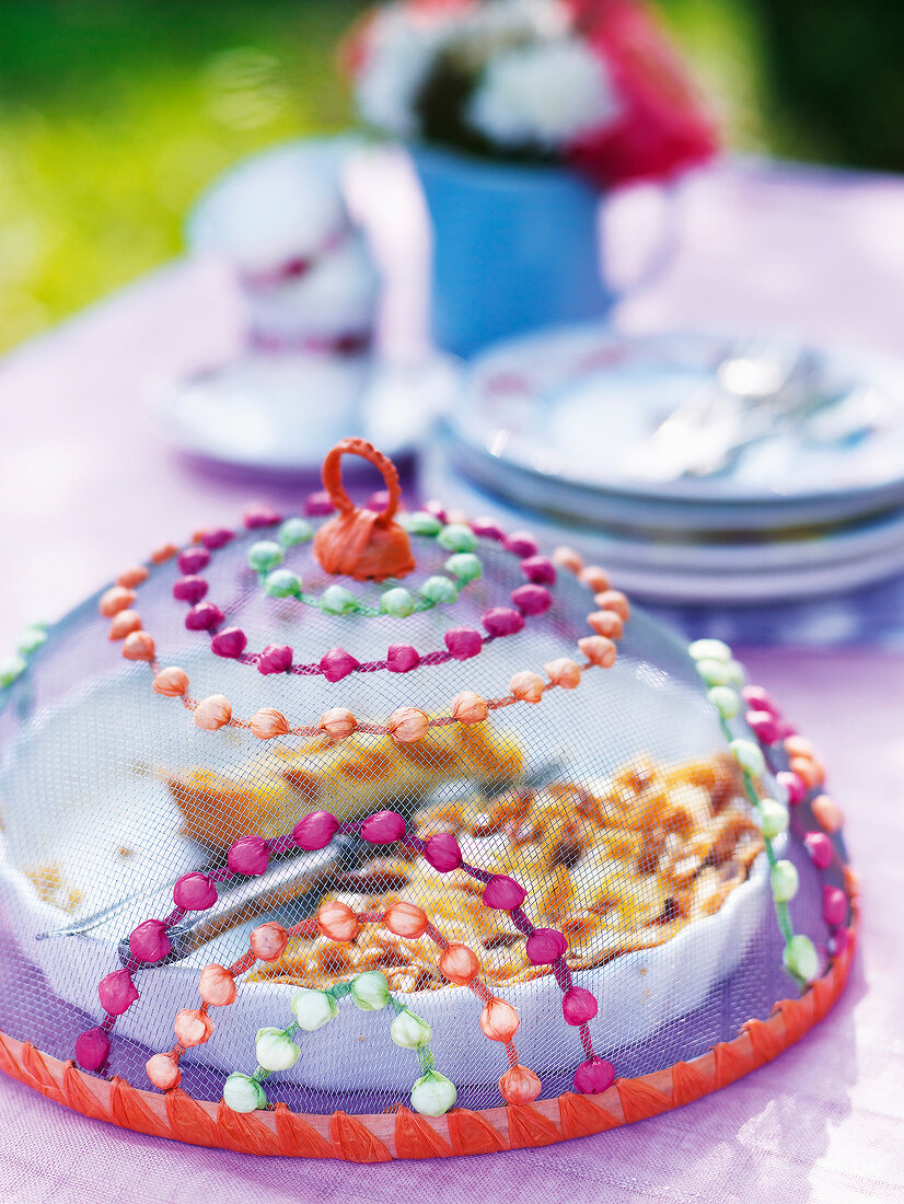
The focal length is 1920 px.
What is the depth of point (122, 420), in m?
0.933
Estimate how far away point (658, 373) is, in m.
0.851
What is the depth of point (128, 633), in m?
0.626
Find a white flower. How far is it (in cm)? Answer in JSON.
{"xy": [543, 95], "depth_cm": 87.9}
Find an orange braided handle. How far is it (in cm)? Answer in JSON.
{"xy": [362, 528], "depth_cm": 62.0}
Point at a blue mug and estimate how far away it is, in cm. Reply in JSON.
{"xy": [513, 251], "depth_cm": 92.6}
